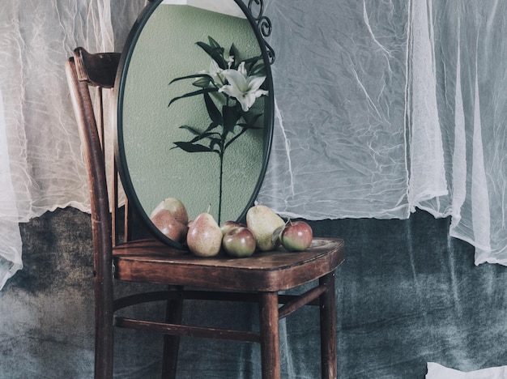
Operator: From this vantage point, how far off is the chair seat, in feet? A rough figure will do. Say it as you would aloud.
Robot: Five feet.
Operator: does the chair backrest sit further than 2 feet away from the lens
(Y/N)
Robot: Y.
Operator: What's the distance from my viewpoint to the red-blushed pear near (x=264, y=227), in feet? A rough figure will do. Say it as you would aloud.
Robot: Six feet.
